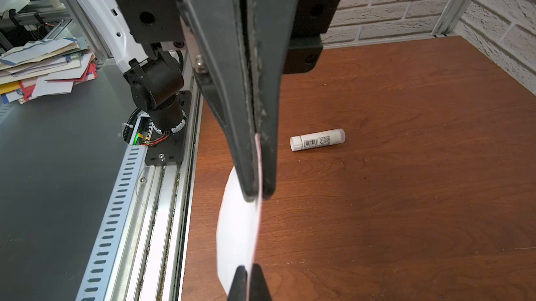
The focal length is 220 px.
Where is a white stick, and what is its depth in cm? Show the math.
Position in the image: (318, 138)
Opposite edges: (290, 144), (345, 135)
Span in pixels = √((345 − 290)² + (144 − 135)²) = 56 px
Physical span ≈ 10.2 cm
Distance = focal length × physical span ÷ span in pixels = 220 × 10.2 ÷ 56 = 40.1 cm
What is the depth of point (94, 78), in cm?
59.7
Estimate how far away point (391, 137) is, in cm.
41.8
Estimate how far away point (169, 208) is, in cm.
36.4
